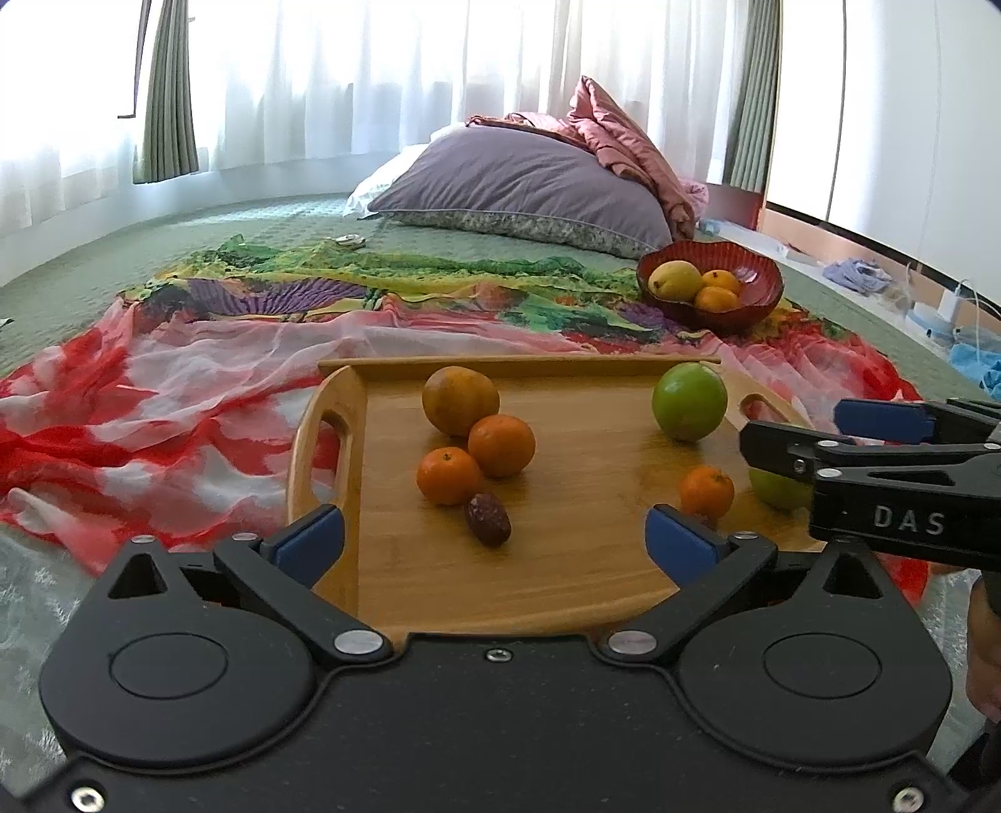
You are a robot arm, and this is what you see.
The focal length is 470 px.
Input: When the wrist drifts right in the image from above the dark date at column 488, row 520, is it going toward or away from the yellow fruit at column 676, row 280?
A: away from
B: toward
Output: B: toward
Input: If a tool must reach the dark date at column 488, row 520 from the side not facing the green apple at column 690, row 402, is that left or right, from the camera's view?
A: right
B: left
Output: B: left
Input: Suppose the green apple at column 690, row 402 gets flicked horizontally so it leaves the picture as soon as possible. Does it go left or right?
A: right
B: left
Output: A: right
